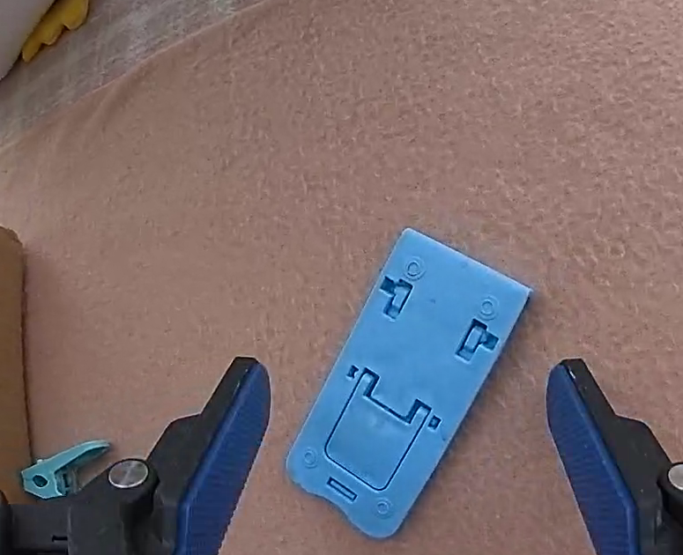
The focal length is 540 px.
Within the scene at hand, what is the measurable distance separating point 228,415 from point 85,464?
0.126 meters

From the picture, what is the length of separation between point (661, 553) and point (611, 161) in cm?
9.9

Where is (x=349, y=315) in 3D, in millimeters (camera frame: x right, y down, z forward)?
(2, 11, 150)

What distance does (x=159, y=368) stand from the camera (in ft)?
0.576

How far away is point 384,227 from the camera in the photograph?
14.9 cm

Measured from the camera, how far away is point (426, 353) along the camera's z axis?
13.2cm

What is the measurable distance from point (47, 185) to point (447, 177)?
0.182 m

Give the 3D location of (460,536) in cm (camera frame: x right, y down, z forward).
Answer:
(2.9, 6.8, 12.8)

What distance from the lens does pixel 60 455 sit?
0.582 ft

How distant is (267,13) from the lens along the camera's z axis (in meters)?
0.180

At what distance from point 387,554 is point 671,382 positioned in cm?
8.7

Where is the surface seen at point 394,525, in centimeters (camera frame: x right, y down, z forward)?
(1.2, 6.5, 13.2)

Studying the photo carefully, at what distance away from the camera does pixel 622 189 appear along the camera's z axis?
0.404 feet

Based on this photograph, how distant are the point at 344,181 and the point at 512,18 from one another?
0.231 feet

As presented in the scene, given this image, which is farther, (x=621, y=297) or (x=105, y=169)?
(x=105, y=169)

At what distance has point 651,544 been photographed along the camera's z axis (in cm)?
6.1

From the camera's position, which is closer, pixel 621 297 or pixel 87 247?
pixel 621 297

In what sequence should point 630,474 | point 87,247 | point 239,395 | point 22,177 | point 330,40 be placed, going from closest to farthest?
point 630,474, point 239,395, point 330,40, point 87,247, point 22,177

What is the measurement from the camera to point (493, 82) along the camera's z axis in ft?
0.465

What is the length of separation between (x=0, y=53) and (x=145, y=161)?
5.91 inches

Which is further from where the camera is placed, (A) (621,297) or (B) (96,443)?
(B) (96,443)

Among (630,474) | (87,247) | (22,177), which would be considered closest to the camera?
(630,474)

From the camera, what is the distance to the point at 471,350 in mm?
128
